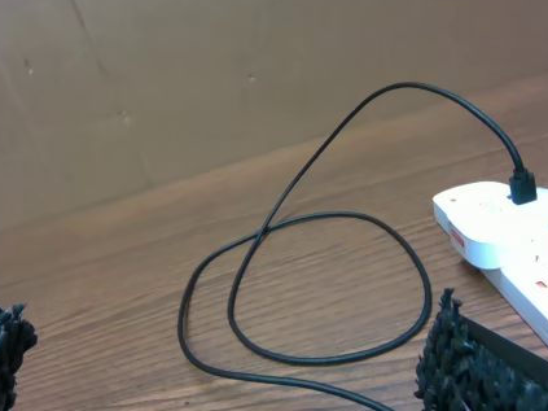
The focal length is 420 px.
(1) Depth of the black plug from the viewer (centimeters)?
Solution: It's about 26.1 cm away.
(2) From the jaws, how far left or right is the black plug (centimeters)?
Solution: For the black plug: 18.4 cm to the right.
